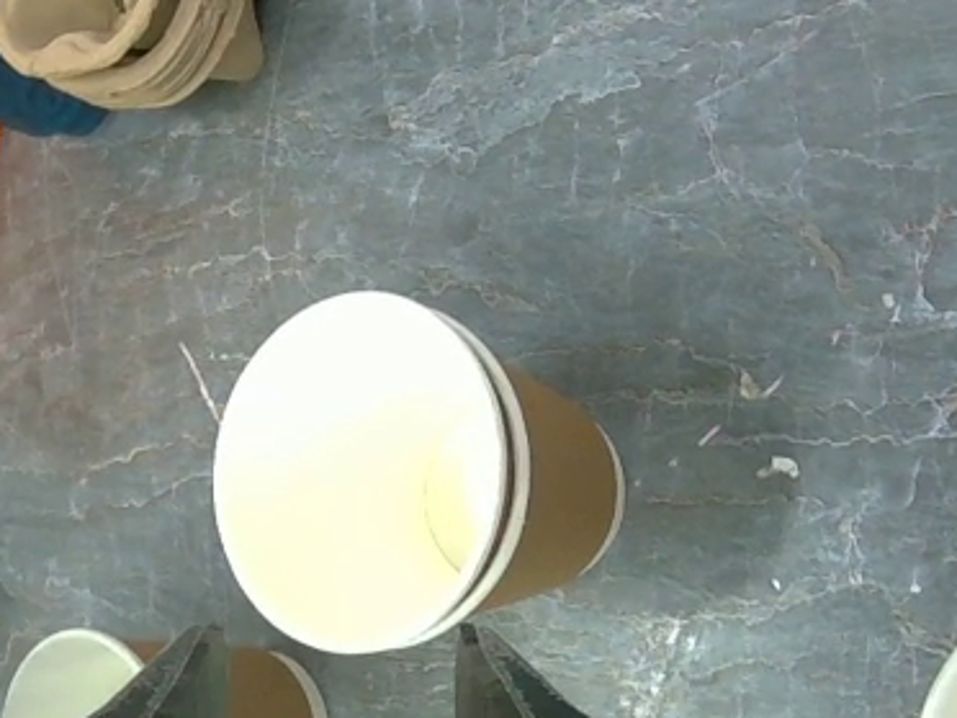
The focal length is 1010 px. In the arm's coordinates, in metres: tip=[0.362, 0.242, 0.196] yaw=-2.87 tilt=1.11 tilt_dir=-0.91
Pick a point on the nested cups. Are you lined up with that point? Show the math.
Nested cups: at (410, 479)
Where the gripper would land if lowered vertically: (721, 632)
Gap right in the image ≈ -0.088 m
Gap up in the image ≈ 0.049 m
Image right, in the arm's axes = (cos(yaw), sin(yaw)) = (cos(-2.87), sin(-2.87)) = (-0.963, -0.268)
Image up, in the arm's axes = (-sin(yaw), cos(yaw)) = (0.268, -0.963)
Move = gap right × image right + gap up × image up = -0.088 × (-0.963, -0.268) + 0.049 × (0.268, -0.963) = (0.098, -0.024) m
Goal = tip + move = (0.362, 0.242) + (0.098, -0.024) = (0.460, 0.218) m
Distance to move = √(0.098² + (-0.024)²) = 0.101 m
Lined up (within 0.02 m)? 0.101 ≥ 0.02, so no
